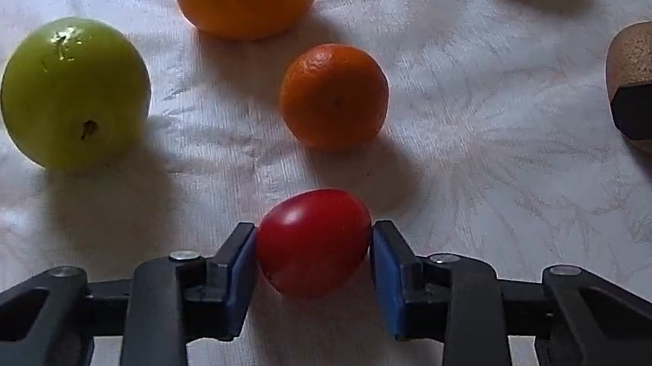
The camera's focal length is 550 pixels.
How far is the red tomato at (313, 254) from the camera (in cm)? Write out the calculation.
Actual size ≈ 2.8 cm
Edges: (313, 191), (313, 297)
Apparent size = 297 - 191 = 106 px
Depth = focal length · actual size / apparent size = 550 · 2.8 / 106 = 14.5 cm
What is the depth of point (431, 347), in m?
0.144
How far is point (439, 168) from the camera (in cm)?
18.5
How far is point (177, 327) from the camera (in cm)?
7.9
